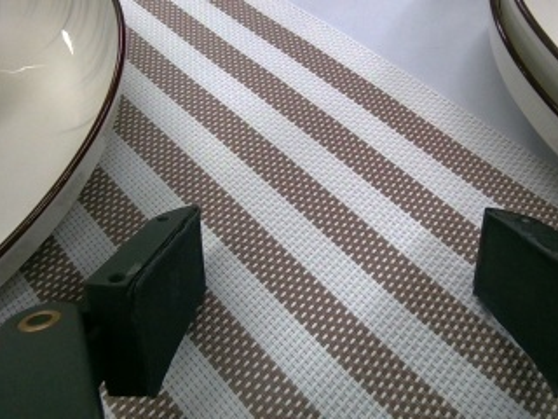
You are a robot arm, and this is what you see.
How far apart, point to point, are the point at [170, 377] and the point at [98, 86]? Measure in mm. 91mm
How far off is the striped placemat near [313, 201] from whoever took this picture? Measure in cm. 11.5cm
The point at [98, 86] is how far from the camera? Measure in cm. 12.4cm
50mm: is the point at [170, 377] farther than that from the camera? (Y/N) Y
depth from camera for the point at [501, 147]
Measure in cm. 12.1cm
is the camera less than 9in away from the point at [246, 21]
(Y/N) Y
